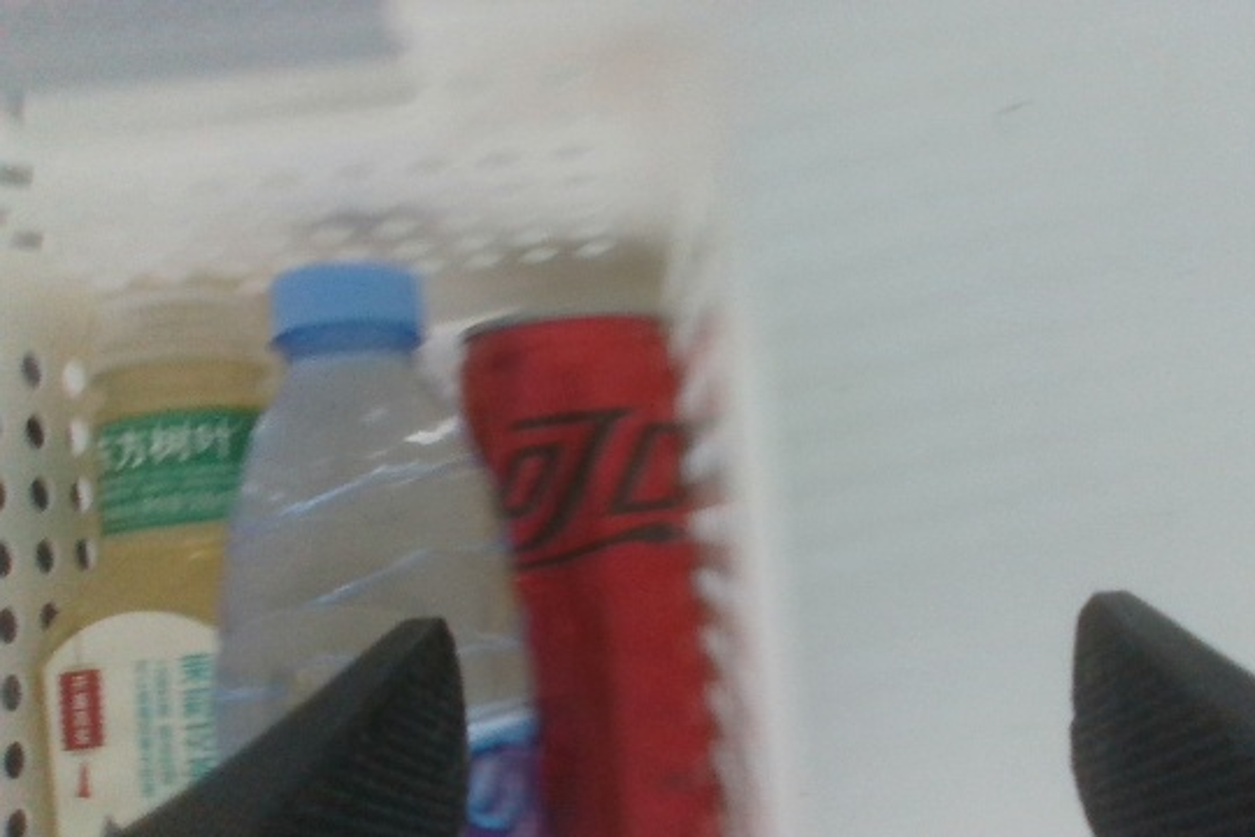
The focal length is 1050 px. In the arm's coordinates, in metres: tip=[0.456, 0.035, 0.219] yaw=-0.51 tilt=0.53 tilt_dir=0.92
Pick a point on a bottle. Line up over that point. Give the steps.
Bottle: pixel (363, 547)
Spot straight below the gripper: (714, 630)
Error right in the picture ~ -0.070 m
Error up in the picture ~ 0.021 m
Picture right, in the arm's axes = (cos(yaw), sin(yaw)) = (cos(-0.51), sin(-0.51)) = (0.873, -0.488)
Picture up, in the arm's axes = (-sin(yaw), cos(yaw)) = (0.488, 0.873)
Move = error right * picture right + error up * picture up = -0.070 * (0.873, -0.488) + 0.021 * (0.488, 0.873) = (-0.051, 0.052) m
Target = tip + move = (0.456, 0.035) + (-0.051, 0.052) = (0.405, 0.087) m
Length of the move = sqrt((-0.051)**2 + 0.052**2) = 0.073 m
Lined up before moving (within 0.02 m)? 0.073 >= 0.02, so no
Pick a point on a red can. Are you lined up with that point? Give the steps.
Red can: pixel (570, 380)
Spot straight below the gripper: (714, 630)
Error right in the picture ~ -0.034 m
Error up in the picture ~ 0.061 m
Picture right, in the arm's axes = (cos(yaw), sin(yaw)) = (cos(-0.51), sin(-0.51)) = (0.873, -0.488)
Picture up, in the arm's axes = (-sin(yaw), cos(yaw)) = (0.488, 0.873)
Move = error right * picture right + error up * picture up = -0.034 * (0.873, -0.488) + 0.061 * (0.488, 0.873) = (0.000, 0.070) m
Target = tip + move = (0.456, 0.035) + (0.000, 0.070) = (0.456, 0.105) m
Length of the move = sqrt(0.000**2 + 0.070**2) = 0.070 m
Lined up (within 0.02 m)? 0.070 >= 0.02, so no
